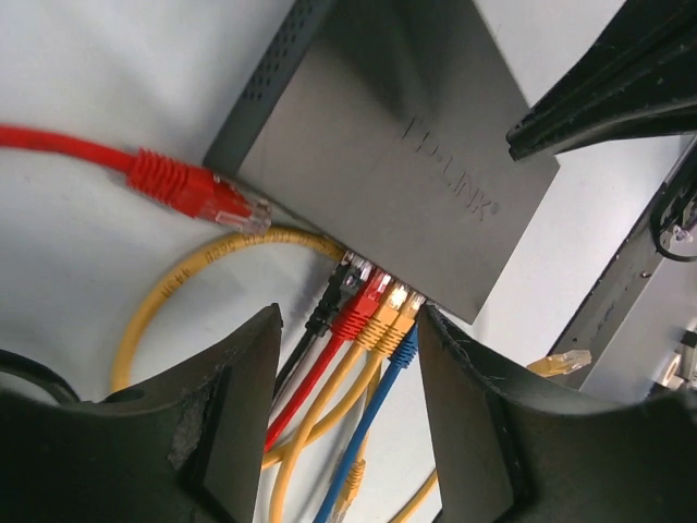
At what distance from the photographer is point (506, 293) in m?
0.311

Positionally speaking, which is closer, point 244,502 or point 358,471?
point 244,502

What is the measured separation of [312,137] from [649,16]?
0.097 m

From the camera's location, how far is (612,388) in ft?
1.952

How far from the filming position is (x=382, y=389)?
23.6cm

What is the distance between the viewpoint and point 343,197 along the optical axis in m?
0.158

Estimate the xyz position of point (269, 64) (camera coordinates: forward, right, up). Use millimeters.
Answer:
(144, -28, 68)

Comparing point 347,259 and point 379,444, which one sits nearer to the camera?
point 347,259

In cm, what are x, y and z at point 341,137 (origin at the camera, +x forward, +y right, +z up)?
(14.9, -0.4, 4.5)

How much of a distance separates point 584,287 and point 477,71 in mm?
302

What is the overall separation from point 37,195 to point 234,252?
0.210ft

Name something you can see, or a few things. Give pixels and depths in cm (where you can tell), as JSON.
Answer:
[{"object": "unplugged yellow plug", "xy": [561, 363], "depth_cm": 27.0}, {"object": "yellow cable", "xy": [172, 277]}, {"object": "loose red plug", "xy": [195, 193], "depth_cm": 13.9}]

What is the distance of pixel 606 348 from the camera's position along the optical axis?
496 millimetres

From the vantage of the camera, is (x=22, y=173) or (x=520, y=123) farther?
(x=520, y=123)

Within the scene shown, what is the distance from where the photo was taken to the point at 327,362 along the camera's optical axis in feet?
0.671

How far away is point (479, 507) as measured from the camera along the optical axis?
0.080 metres

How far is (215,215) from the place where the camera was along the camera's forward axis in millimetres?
145

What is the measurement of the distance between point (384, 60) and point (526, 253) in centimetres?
20.6
